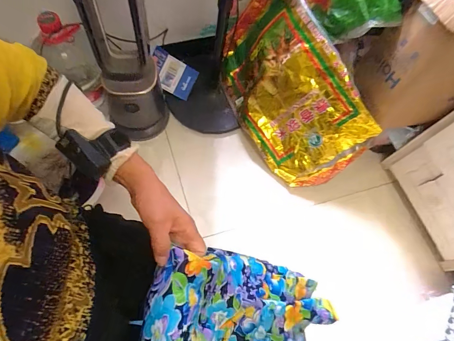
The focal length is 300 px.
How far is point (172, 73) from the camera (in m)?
1.20
